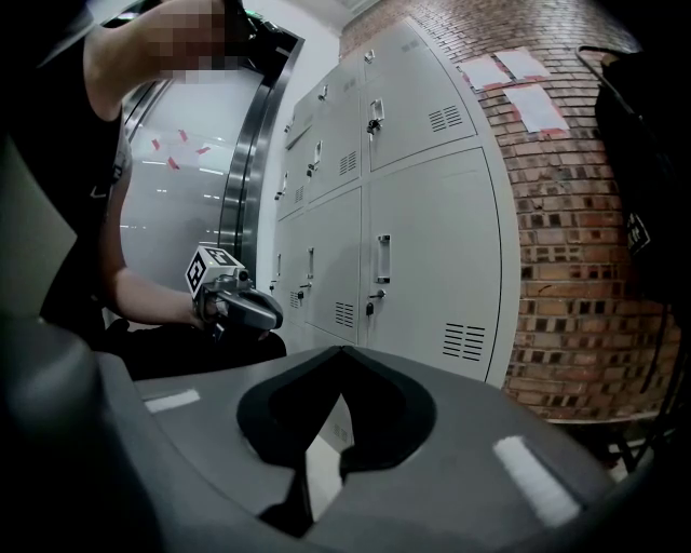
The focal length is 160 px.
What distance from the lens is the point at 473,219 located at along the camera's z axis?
0.24m

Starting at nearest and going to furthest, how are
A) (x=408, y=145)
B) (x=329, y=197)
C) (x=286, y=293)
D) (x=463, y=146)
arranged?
(x=463, y=146) → (x=408, y=145) → (x=329, y=197) → (x=286, y=293)

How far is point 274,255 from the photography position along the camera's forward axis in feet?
2.79

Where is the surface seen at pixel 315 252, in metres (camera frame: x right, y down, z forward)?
(-0.107, -0.073, 0.568)

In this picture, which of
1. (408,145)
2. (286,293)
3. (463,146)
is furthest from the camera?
(286,293)

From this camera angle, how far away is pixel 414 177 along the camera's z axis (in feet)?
1.05

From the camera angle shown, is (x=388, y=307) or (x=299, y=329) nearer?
(x=388, y=307)

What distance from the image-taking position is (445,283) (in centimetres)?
27.7

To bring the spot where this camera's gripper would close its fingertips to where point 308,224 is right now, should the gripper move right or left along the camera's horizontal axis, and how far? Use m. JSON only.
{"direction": "left", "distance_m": 0.141}

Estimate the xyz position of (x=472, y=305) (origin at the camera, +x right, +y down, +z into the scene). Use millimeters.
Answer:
(222, 57, 242)

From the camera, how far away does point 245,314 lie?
0.20 metres

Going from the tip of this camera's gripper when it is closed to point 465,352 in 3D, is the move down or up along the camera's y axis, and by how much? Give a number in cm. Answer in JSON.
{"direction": "down", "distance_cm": 9.3}

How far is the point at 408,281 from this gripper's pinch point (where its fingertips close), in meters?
0.26

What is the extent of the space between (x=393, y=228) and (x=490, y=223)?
0.20 meters

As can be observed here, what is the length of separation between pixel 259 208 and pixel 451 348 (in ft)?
3.34

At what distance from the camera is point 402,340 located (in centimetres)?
32.9

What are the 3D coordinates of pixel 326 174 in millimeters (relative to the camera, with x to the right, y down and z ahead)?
(-72, -365, 549)

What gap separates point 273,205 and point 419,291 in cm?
89.8

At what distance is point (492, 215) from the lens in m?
0.22

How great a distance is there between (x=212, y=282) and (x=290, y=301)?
1.560 feet

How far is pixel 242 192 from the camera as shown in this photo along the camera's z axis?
0.84m

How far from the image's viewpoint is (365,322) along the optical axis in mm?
397

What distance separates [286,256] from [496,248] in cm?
74.3

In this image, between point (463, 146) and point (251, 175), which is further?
point (251, 175)

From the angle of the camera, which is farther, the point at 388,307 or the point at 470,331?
the point at 388,307

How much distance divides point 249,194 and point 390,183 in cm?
81.3

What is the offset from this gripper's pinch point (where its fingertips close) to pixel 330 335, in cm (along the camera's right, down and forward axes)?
(-4.0, 14.2, 37.9)
